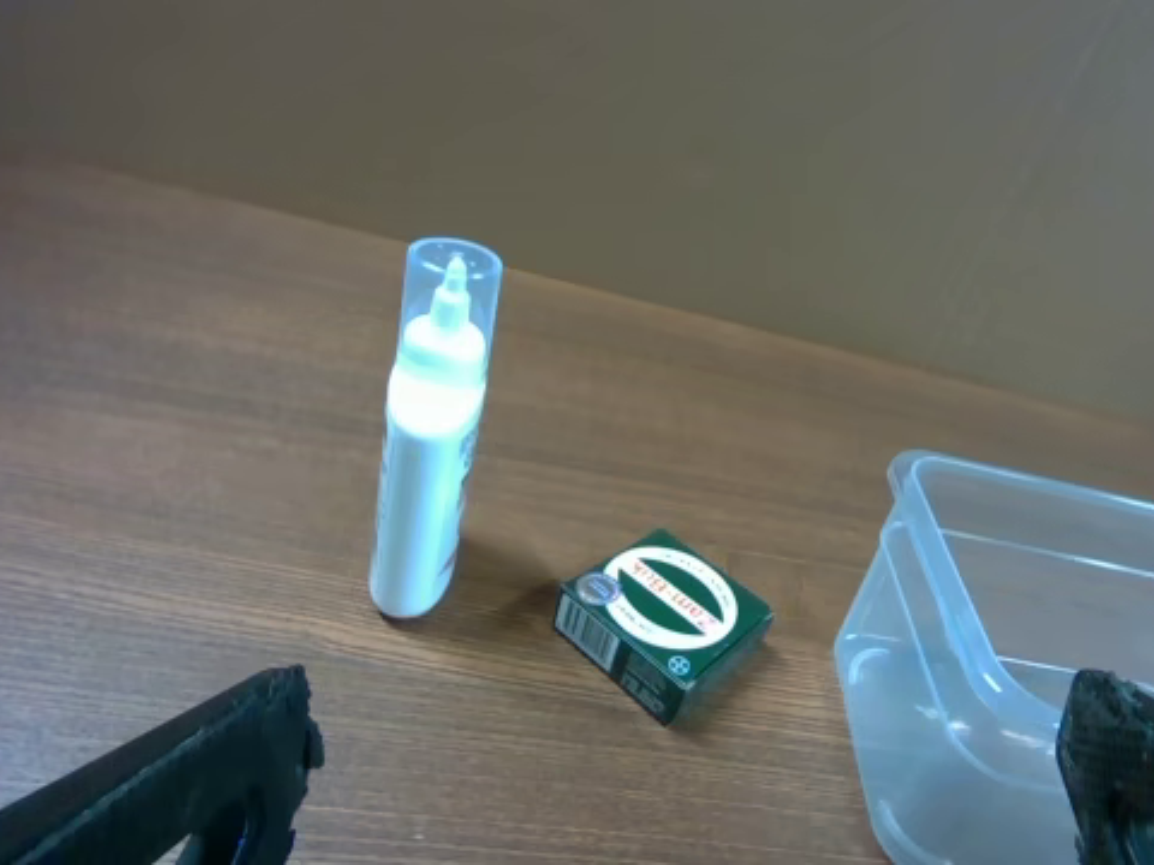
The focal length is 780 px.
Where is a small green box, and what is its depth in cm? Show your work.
Location: (659, 616)
Opposite edges: (600, 564), (727, 675)
Size in the image = √((727 - 600)² + (675 - 564)²) = 169 px
Real size ≈ 6.6 cm
Distance = focal length × real size / size in the image = 780 × 6.6 / 169 = 30.5 cm
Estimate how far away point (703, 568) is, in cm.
32.9
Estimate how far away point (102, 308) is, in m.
0.408
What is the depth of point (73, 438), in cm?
32.7
